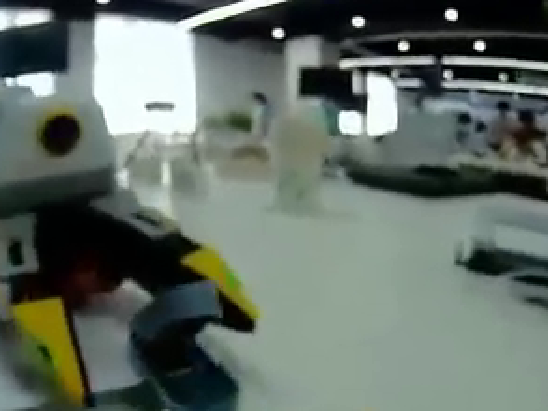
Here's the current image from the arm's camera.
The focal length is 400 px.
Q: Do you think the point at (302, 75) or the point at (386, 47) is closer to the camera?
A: point at (302, 75)
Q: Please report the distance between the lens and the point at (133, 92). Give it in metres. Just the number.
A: 4.95
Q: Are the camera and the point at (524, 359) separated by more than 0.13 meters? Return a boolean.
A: True
